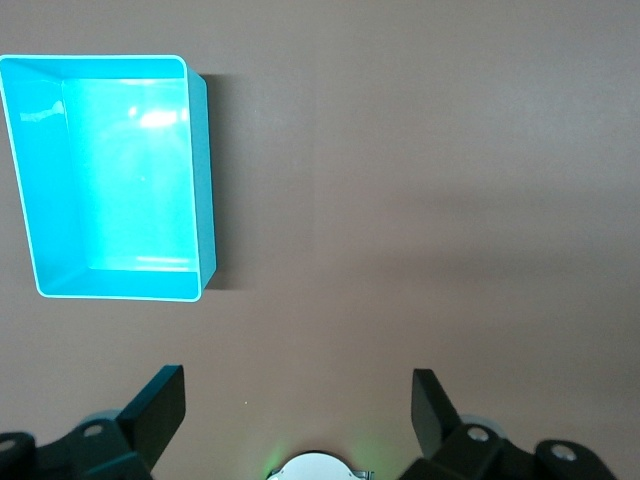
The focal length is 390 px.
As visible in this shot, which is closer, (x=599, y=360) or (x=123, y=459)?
(x=123, y=459)

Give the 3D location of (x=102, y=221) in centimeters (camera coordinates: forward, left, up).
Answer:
(62.3, 35.7, 3.7)

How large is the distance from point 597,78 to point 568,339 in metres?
0.405

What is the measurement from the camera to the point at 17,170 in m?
0.514

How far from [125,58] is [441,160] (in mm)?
443

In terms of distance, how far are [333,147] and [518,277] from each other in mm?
359

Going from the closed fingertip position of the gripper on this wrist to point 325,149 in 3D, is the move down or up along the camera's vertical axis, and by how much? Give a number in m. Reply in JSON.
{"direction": "up", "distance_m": 0.205}

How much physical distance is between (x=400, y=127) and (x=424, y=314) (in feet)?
0.984

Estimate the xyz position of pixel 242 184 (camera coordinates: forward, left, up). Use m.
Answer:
(0.601, 0.125, 0.093)

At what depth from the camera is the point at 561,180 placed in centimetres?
58.1

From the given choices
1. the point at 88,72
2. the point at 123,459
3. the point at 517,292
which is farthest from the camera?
the point at 517,292

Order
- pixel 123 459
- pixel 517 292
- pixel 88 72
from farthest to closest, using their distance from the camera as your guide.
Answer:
1. pixel 517 292
2. pixel 88 72
3. pixel 123 459

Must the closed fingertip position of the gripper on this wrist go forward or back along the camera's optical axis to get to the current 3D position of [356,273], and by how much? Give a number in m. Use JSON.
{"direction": "forward", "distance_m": 0.462}

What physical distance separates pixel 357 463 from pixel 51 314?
1.978 ft

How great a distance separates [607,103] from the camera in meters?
0.555

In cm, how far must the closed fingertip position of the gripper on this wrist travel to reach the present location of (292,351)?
51.3

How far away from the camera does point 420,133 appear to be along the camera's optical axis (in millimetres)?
575

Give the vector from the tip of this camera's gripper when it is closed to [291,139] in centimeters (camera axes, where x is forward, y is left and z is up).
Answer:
(41.9, 3.7, 22.0)

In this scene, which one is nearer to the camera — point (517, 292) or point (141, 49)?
point (141, 49)

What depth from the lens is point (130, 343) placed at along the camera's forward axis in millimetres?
670

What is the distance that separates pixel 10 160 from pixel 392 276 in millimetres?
633

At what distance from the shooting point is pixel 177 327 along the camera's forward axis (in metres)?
0.659

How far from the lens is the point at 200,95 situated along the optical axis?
0.540 meters

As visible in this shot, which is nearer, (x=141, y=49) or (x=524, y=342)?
(x=141, y=49)

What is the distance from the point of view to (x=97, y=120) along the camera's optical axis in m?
0.588

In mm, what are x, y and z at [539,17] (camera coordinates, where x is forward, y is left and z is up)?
(534, -301, 315)

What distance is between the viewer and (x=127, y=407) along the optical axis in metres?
0.119
